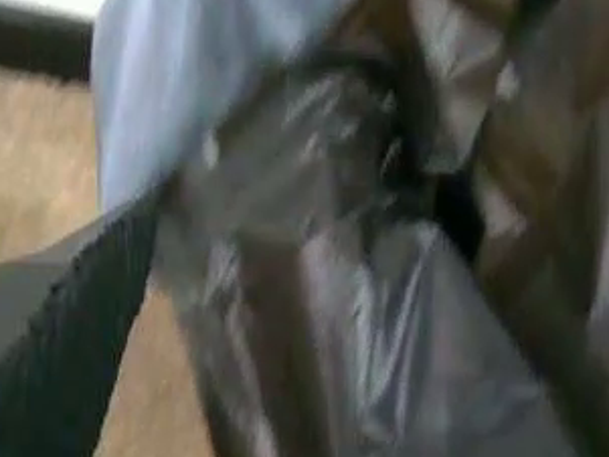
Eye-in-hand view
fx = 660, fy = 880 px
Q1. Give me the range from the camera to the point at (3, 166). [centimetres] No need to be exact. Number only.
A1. 49

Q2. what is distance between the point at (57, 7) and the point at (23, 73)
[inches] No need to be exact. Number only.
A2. 2

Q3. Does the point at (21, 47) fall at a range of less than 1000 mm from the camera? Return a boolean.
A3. True

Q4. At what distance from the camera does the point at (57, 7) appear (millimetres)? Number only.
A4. 507

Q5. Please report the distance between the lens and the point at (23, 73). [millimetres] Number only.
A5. 525

